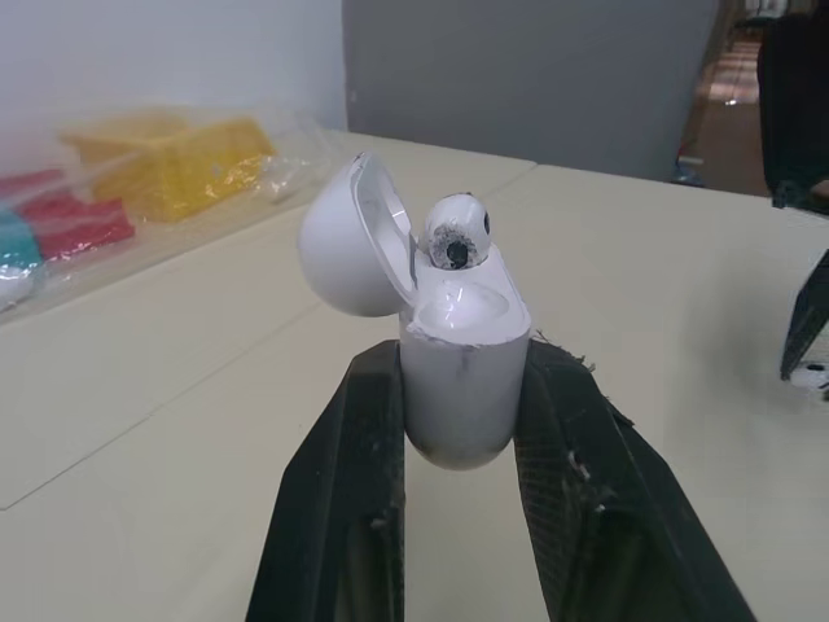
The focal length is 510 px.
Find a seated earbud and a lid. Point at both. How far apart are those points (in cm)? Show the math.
Seated earbud: pixel (459, 242), depth ≈ 8.1 cm
Lid: pixel (355, 233), depth ≈ 7.1 cm
Difference across the image ≈ 1.5 cm
Depth difference = 8.1 − 7.1 = 1.0 cm
Straight-line distance = √(difference across the image² + depth difference²) = √(1.5² + 1.0²) = 1.8 cm
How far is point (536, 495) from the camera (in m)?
0.073
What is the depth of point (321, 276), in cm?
7.4
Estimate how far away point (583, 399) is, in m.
0.070
